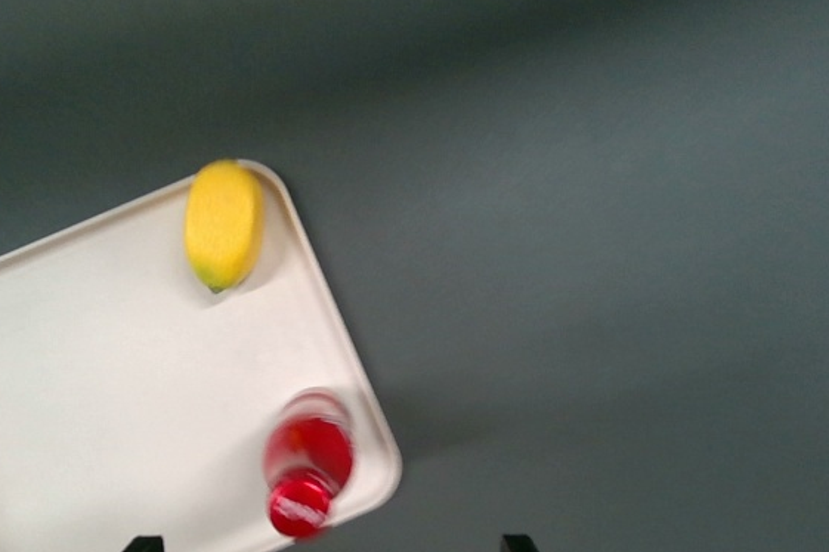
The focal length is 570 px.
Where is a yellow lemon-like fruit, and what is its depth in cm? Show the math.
Pixel: (226, 198)
Edge pixels: (223, 160), (223, 288)
Span in pixels = 288 - 160 = 128 px
True span ≈ 8.0 cm
Depth = focal length × true span / span in pixels = 570 × 8.0 / 128 = 35.6 cm
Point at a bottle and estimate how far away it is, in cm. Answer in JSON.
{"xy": [308, 452], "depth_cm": 28.5}
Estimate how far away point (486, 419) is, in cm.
41.0
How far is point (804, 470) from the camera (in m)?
0.427
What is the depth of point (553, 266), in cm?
40.6
